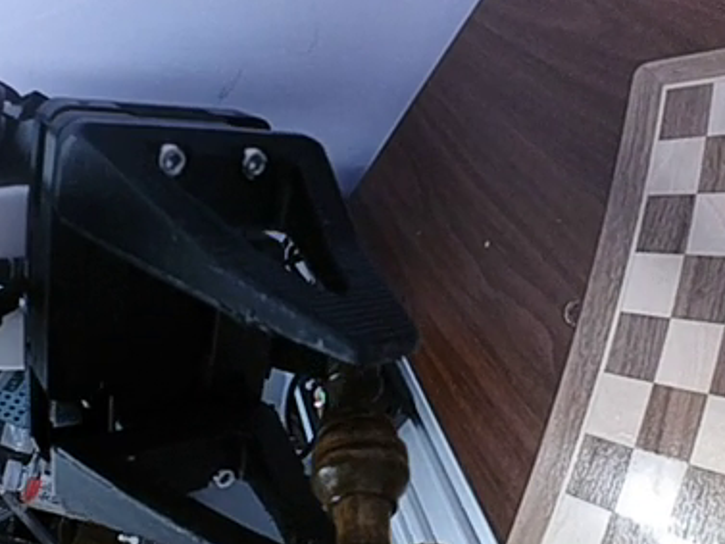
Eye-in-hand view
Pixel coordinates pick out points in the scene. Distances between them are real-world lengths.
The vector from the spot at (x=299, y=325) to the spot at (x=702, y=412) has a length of 0.22 m.
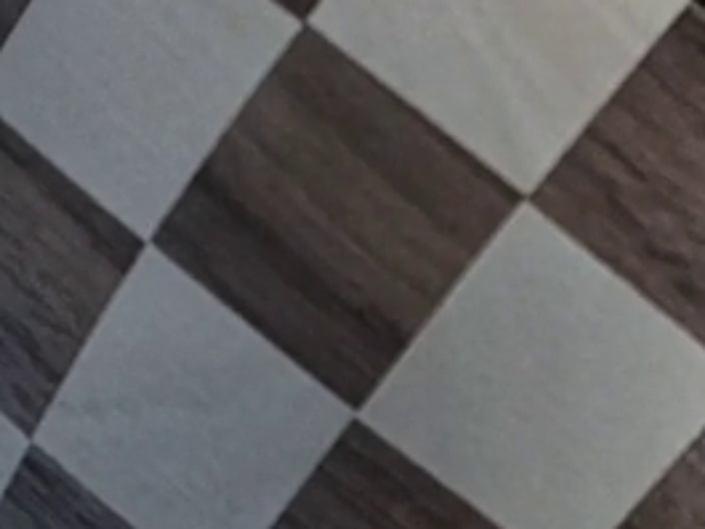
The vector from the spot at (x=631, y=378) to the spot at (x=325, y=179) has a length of 0.04 m.
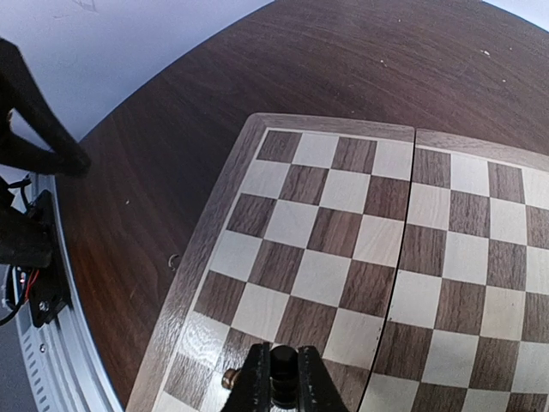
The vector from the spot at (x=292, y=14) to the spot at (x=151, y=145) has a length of 0.30 m.
